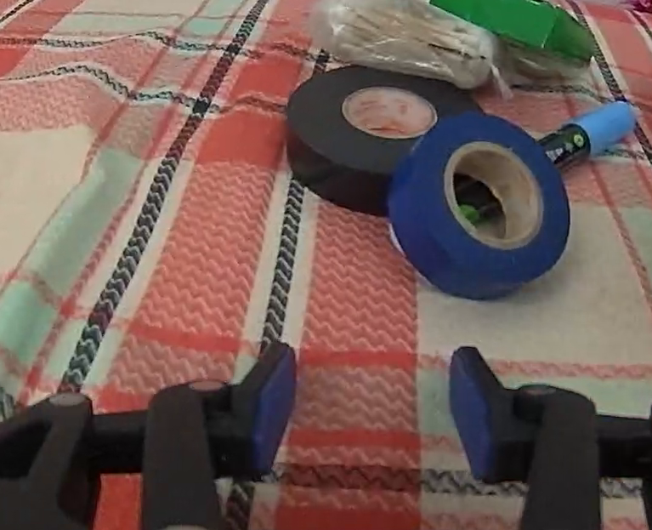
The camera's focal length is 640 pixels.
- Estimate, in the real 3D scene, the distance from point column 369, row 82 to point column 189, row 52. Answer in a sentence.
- The segment joining point column 369, row 82 and point column 189, row 52 has a length of 4.0 in.
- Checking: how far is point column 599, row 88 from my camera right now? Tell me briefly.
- Point column 599, row 88 is at a depth of 11.7 in.
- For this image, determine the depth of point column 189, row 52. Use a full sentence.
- The camera's distance to point column 189, row 52 comes out to 11.5 in.
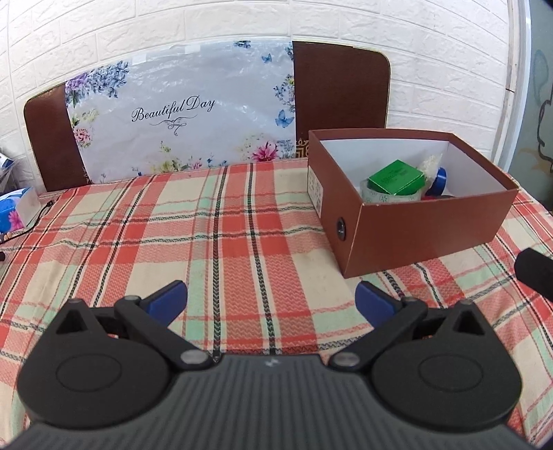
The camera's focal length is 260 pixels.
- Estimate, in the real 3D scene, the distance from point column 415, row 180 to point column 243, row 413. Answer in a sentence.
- The segment joining point column 415, row 180 and point column 243, row 413 has a length of 13.2 in.
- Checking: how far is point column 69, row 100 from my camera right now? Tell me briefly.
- Point column 69, row 100 is at a depth of 14.8 in.
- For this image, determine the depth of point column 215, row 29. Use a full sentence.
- The camera's distance to point column 215, row 29 comes out to 14.8 in.
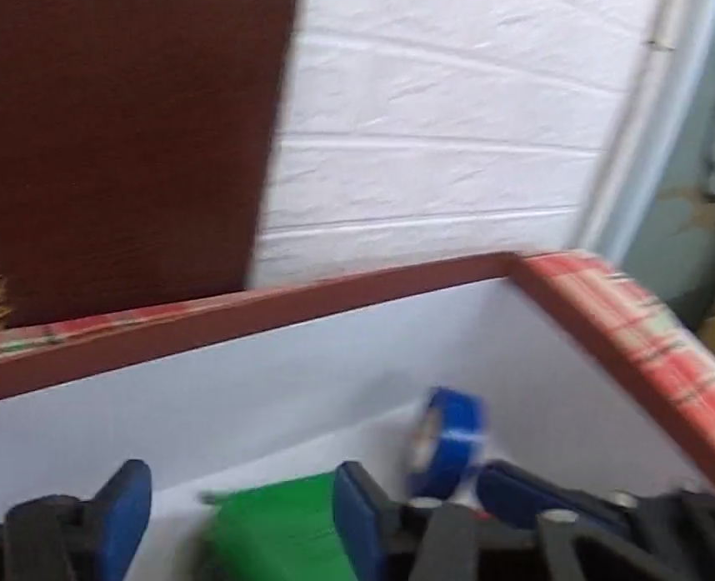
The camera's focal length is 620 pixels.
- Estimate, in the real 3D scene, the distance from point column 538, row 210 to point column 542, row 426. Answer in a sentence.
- The segment joining point column 538, row 210 and point column 542, row 426 has a length of 15.6 in.
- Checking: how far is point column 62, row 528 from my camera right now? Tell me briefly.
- Point column 62, row 528 is at a depth of 3.4 in.
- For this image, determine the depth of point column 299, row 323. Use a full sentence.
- The camera's distance to point column 299, row 323 comes out to 10.0 in.
